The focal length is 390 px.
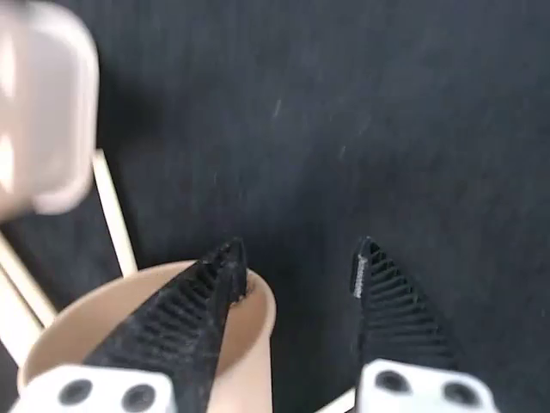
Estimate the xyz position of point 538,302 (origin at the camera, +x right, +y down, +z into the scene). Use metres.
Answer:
(0.101, 0.038, 0.147)

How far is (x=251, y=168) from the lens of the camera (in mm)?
142

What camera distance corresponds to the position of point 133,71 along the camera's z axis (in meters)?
0.14

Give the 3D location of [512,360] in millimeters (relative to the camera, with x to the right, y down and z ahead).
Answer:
(96, 63, 155)

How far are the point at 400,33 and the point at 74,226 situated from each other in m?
0.14

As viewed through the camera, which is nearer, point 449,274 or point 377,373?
point 377,373

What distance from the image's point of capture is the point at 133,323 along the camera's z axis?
0.10 metres

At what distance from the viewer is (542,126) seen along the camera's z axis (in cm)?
13.1

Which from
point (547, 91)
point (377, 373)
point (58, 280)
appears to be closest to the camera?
point (377, 373)

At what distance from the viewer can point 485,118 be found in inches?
5.20

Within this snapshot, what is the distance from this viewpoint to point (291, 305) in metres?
0.16

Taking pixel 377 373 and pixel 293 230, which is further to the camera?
pixel 293 230

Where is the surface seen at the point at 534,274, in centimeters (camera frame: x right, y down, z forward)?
(9.8, 2.7, 14.4)

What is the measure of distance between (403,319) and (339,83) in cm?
7.9

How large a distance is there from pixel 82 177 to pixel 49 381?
0.09m

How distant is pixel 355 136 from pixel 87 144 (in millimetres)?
98

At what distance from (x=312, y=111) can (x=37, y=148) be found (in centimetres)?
10.3

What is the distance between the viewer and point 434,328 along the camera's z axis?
3.68 inches

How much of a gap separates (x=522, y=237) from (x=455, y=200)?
28 millimetres

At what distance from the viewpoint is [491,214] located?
14.0 cm

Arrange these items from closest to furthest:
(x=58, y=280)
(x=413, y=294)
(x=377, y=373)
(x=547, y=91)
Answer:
(x=377, y=373)
(x=413, y=294)
(x=547, y=91)
(x=58, y=280)

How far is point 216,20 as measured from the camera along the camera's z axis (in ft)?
0.43

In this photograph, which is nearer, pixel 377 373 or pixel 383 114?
pixel 377 373
